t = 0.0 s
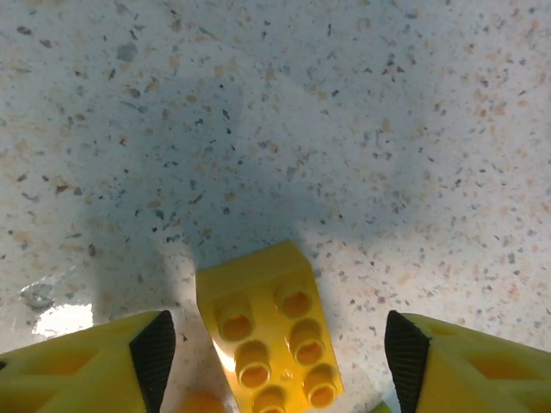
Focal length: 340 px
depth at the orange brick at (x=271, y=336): 9 centimetres
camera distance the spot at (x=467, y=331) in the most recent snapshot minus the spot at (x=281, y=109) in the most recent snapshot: -2 centimetres
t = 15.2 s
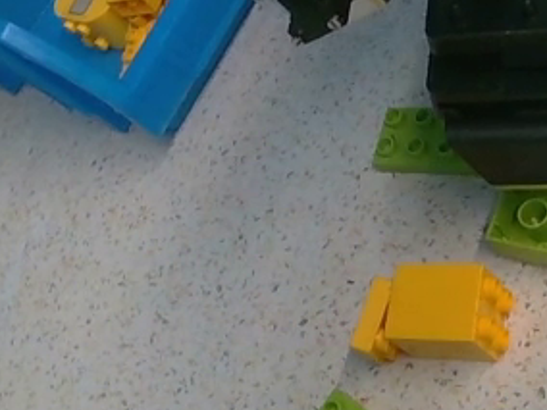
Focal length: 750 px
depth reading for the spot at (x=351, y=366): 33 centimetres
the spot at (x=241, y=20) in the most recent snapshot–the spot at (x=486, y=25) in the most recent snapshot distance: 27 centimetres
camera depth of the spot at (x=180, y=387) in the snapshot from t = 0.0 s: 11 centimetres
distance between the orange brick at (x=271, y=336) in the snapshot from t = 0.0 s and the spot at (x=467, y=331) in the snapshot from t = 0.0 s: 5 centimetres
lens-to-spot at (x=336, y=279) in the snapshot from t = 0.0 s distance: 12 centimetres
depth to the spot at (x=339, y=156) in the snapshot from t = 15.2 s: 39 centimetres
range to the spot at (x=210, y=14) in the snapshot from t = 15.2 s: 44 centimetres
